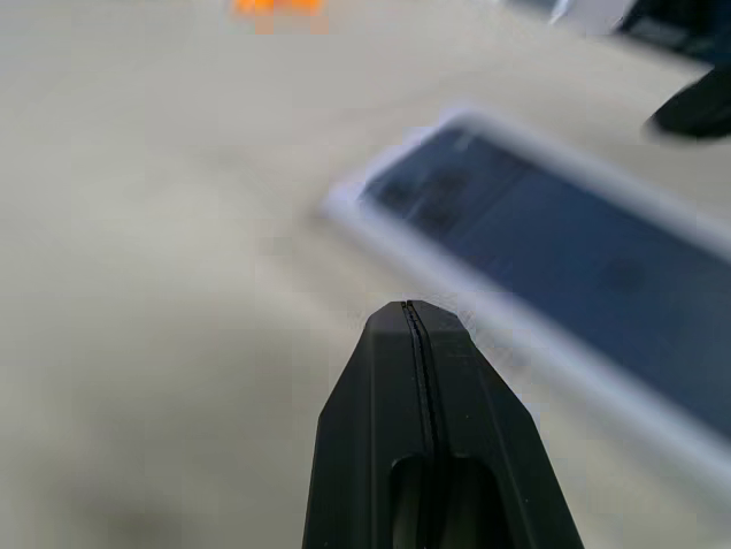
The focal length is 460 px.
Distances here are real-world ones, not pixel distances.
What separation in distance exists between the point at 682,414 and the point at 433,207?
106 millimetres

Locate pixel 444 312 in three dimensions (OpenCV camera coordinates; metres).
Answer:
(0.015, 0.007, 0.086)

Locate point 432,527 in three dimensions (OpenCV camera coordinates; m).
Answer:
(0.009, 0.035, 0.062)

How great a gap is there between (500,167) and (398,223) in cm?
5.4

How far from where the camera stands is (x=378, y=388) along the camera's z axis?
64mm

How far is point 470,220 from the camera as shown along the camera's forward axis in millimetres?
173

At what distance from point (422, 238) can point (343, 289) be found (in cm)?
3.6

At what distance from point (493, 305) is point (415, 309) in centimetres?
6.8

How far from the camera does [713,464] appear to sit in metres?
0.128

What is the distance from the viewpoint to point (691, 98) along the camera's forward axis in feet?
0.605

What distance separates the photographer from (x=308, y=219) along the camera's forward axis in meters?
0.188

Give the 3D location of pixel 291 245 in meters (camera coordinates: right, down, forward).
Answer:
(-0.029, -0.011, 0.179)

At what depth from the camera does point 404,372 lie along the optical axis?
67 mm

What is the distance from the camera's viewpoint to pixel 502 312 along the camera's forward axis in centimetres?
14.6

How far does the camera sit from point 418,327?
7.8cm

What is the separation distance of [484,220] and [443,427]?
4.93 inches

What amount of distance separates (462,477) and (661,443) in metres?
0.107

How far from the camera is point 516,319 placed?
0.144 metres
